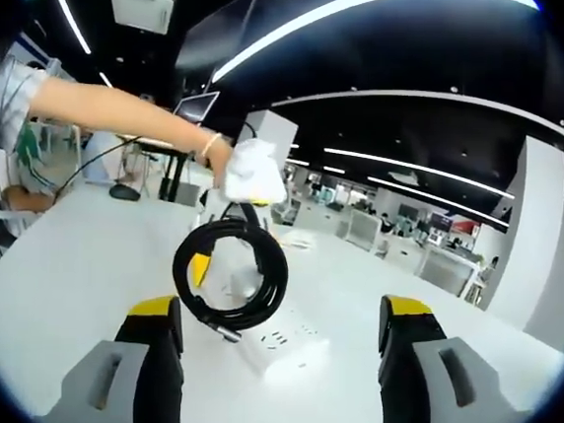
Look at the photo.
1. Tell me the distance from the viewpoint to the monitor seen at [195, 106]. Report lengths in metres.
About 0.741 m.
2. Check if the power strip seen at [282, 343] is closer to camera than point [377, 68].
yes
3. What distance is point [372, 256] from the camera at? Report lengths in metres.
The depth is 0.870 m.
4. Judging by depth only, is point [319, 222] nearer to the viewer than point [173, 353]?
no
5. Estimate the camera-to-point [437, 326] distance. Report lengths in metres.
Point [437, 326] sits about 0.065 m away.
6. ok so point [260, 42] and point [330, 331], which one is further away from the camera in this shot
I'd go with point [260, 42].
